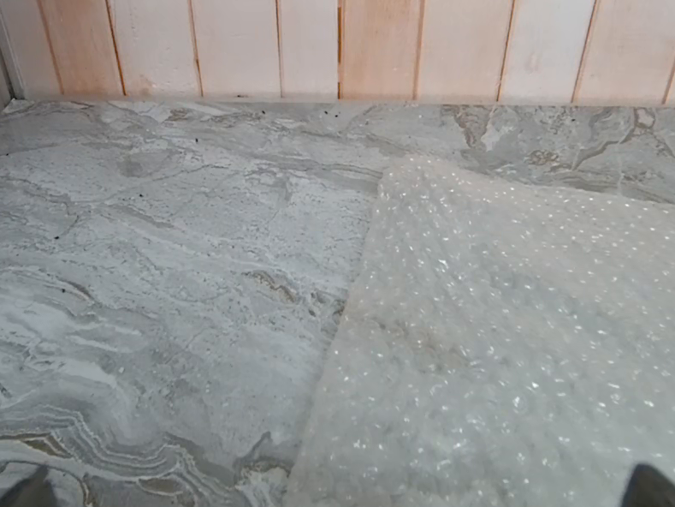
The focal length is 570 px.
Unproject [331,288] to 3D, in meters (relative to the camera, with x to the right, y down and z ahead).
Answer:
(-0.003, 0.014, 0.293)

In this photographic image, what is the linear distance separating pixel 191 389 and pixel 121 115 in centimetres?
24.4

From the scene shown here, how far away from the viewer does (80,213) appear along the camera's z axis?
0.336 meters

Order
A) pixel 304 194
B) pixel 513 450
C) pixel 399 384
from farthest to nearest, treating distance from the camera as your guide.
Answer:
1. pixel 304 194
2. pixel 399 384
3. pixel 513 450

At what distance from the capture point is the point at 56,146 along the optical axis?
15.31 inches

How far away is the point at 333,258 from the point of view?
1.007 feet

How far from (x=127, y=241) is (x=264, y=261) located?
7.8cm

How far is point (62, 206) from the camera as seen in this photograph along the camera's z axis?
341 mm

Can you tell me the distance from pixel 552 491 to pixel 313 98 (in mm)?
337

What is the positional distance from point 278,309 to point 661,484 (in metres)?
0.207

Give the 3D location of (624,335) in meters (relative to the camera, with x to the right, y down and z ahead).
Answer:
(0.130, 0.033, 0.269)

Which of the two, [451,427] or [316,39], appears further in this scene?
[316,39]

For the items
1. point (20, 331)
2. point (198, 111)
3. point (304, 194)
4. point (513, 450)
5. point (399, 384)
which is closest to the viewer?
point (513, 450)

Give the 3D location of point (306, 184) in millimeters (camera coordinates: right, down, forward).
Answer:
(-19, -41, 354)

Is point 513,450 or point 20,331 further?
point 20,331

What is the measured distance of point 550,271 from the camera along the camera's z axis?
0.977ft

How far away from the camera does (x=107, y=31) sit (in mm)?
440

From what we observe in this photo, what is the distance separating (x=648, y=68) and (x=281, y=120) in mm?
301

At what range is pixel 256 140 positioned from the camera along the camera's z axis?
0.392 m

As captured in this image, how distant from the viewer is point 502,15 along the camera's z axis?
16.98 inches

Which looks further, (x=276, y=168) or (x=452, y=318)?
(x=276, y=168)

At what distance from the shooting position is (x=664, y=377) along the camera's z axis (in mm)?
253

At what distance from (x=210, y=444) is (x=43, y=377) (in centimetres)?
8.3
